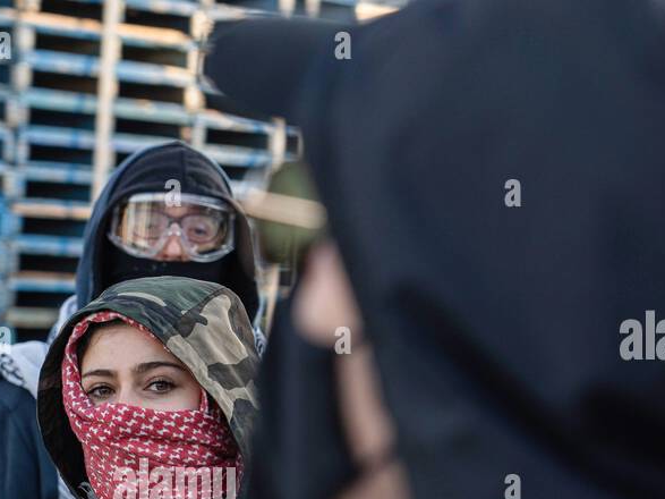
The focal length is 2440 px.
quick q: the person wearing goggles at (x=2, y=386) farther from cam than the spot at (x=131, y=493)? Answer: yes
Of the two, the black face mask at (x=178, y=268) and the red and white keffiyeh, which is closest to the camera? Answer: the red and white keffiyeh
Camera-to-spot at (x=162, y=379) range, in m? A rough figure will do. Answer: 3.2m
